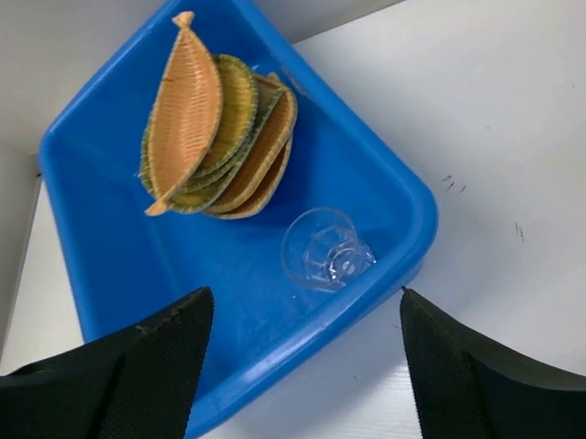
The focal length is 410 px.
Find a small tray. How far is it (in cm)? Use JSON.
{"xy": [132, 262], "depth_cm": 56.0}
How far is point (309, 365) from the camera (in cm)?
46.8
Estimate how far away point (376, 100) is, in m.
0.532
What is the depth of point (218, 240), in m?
0.577
